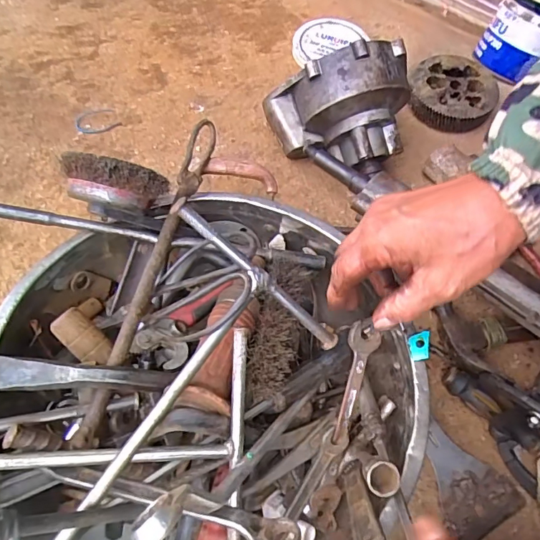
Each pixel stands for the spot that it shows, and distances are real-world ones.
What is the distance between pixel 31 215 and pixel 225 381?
214mm

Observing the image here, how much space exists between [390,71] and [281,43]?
0.980ft

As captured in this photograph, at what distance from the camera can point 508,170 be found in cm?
26.2

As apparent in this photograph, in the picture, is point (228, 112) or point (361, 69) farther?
point (228, 112)

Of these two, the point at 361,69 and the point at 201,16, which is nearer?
the point at 361,69

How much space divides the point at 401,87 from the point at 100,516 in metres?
0.504

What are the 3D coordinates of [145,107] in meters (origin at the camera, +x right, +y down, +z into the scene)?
(-0.178, -0.231, 0.640)

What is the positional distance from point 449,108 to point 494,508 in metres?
0.502

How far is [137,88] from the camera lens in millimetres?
662

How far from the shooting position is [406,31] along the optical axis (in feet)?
2.550

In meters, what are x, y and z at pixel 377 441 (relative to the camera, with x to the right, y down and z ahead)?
(0.076, 0.121, 0.316)

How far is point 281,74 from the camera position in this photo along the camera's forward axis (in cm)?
69.9

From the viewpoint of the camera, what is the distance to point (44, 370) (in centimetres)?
28.8

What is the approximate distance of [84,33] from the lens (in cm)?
72.9

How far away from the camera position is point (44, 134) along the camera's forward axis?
23.86 inches

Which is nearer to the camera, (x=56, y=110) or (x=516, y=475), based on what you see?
(x=516, y=475)

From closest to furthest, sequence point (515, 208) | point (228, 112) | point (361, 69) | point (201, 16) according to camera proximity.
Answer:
1. point (515, 208)
2. point (361, 69)
3. point (228, 112)
4. point (201, 16)

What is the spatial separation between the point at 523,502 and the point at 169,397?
0.360m

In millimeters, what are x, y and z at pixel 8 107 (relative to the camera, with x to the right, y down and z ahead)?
(-363, -226, 625)

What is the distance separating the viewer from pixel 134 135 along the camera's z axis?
2.019ft

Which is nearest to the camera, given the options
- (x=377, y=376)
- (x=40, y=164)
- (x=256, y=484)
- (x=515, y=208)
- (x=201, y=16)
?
(x=515, y=208)

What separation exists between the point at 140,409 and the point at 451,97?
594mm

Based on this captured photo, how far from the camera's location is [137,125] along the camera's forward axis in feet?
2.051
